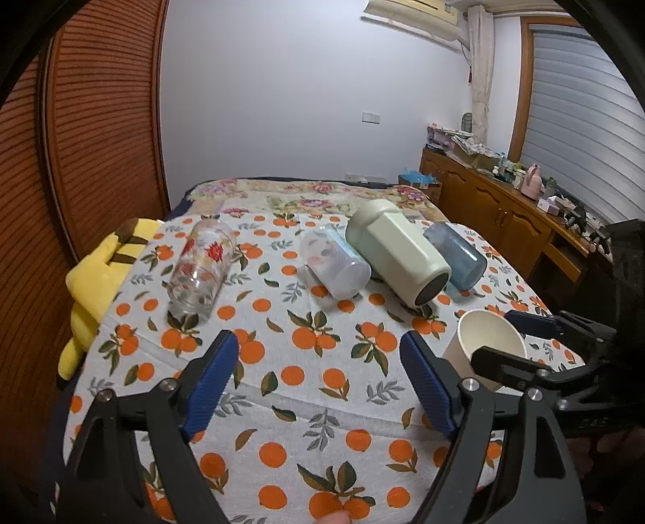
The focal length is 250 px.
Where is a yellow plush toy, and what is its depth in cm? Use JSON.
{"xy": [121, 248], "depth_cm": 45.4}
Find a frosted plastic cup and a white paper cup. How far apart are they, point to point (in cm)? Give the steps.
Frosted plastic cup: at (337, 264), depth ≈ 26.8 cm
White paper cup: at (480, 328), depth ≈ 17.6 cm
Offset across the image ≈ 13.1 cm
Depth offset = 26.8 - 17.6 = 9.2 cm
Straight-line distance = √(offset across the image² + depth offset²) = √(13.1² + 9.2²) = 16.0 cm
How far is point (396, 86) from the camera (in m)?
1.709
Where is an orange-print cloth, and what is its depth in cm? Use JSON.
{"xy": [319, 426], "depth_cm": 17.0}
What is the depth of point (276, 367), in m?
0.212
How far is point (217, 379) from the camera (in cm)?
8.7
